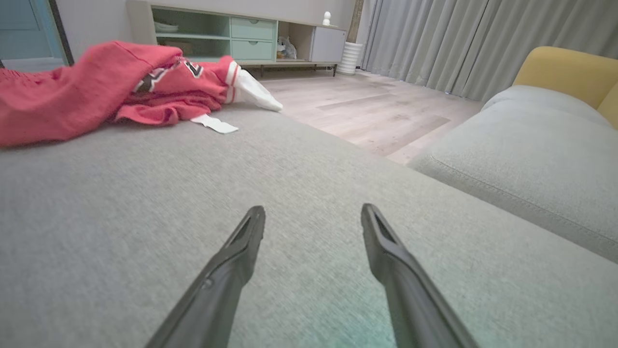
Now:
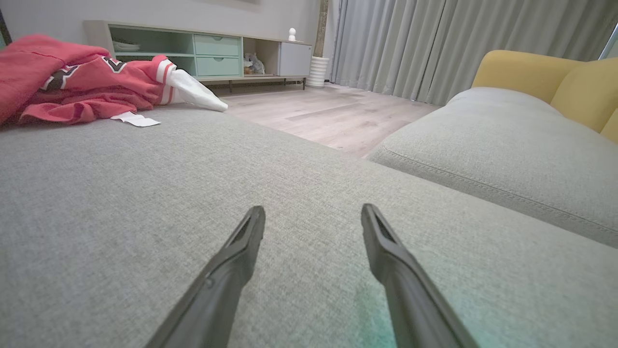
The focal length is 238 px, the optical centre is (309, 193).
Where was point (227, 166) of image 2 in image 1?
[313, 182]
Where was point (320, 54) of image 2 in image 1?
[354, 39]
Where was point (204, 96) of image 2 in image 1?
[264, 98]
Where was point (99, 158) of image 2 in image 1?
[203, 168]
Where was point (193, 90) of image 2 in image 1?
[254, 91]
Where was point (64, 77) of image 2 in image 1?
[153, 81]
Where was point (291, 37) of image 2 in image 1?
[326, 22]
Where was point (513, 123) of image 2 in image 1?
[562, 138]
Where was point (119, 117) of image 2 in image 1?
[199, 120]
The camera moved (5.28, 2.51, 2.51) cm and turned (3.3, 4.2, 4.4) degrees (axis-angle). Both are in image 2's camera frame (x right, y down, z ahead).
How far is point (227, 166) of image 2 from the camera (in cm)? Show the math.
Same point in image 1: (313, 182)
Lens distortion: small
With the camera's turn undone = (313, 182) rotated by (-3.3, -4.2, -4.4) degrees = (295, 196)
Shift in x = 295 − 227 = 68 px
Pixels from centre = 295 − 309 = -14 px
Depth = (focal length × move right − pixels from centre × move ahead) / shift = (238 × 5.28 − (-14) × 2.51) / 68 = (1256.64 − (-35.14)) / 68 = 1291.78 / 68 = 19.0 cm
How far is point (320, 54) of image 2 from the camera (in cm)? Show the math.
Same point in image 1: (354, 39)
Lens distortion: small
With the camera's turn undone = (354, 39) rotated by (-3.3, -4.2, -4.4) degrees = (324, 57)
Shift in x = 324 − 320 = 4 px, too small to triangulate
Estimated depth ≈ 308.5 cm
